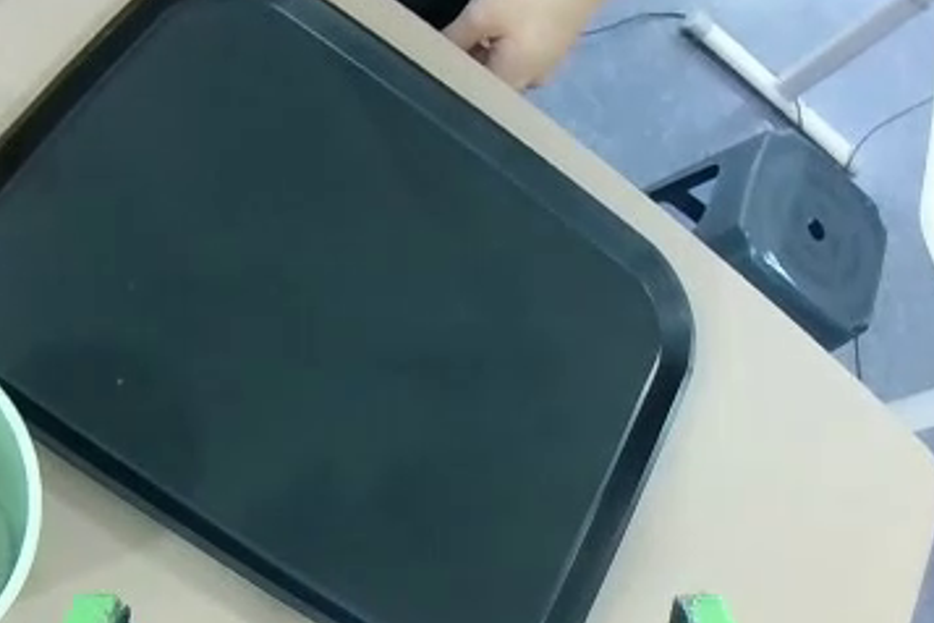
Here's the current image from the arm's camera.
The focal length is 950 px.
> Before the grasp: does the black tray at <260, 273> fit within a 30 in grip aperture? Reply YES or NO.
YES
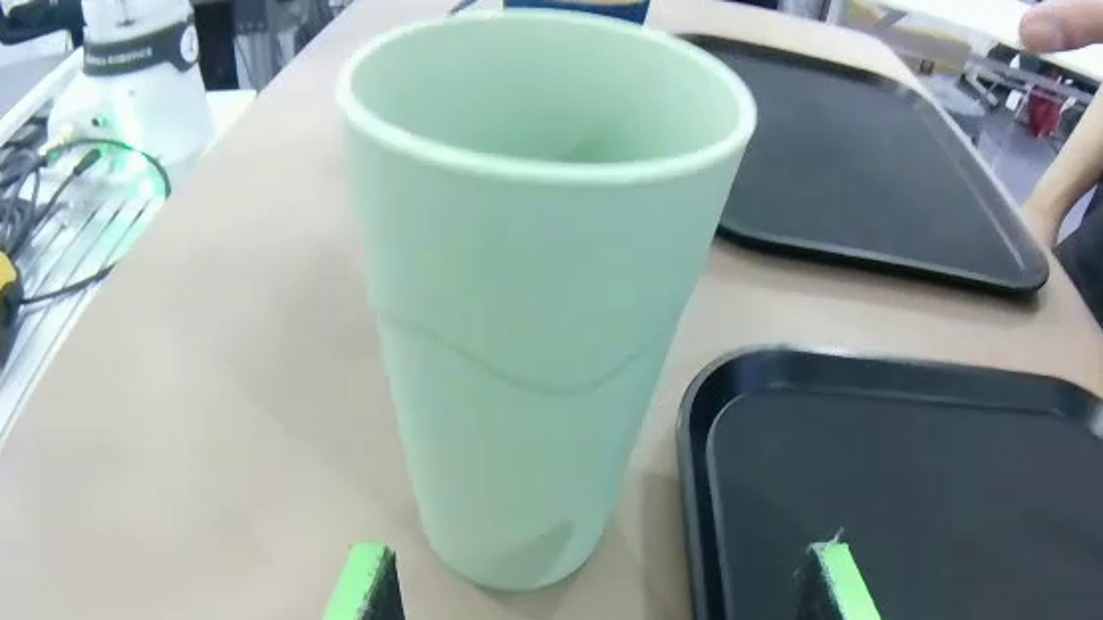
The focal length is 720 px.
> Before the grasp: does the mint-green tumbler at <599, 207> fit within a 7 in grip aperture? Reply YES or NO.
YES
